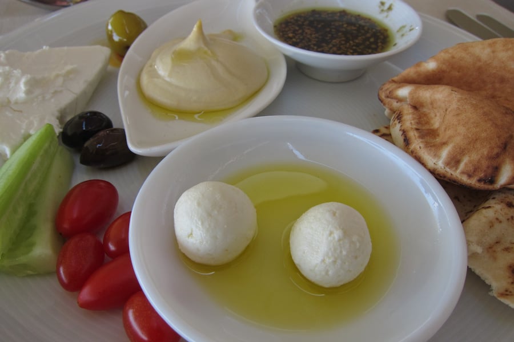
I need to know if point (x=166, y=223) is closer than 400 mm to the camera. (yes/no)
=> yes
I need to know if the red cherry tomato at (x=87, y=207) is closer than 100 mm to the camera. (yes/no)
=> no
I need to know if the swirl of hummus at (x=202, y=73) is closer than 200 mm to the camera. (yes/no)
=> no
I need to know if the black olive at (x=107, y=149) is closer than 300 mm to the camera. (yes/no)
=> yes
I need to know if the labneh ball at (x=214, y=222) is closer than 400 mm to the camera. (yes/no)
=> yes
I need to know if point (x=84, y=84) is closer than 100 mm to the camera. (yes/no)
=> no
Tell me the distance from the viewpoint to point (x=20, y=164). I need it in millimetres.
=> 203
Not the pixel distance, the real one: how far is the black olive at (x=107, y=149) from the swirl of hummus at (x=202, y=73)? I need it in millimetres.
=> 61
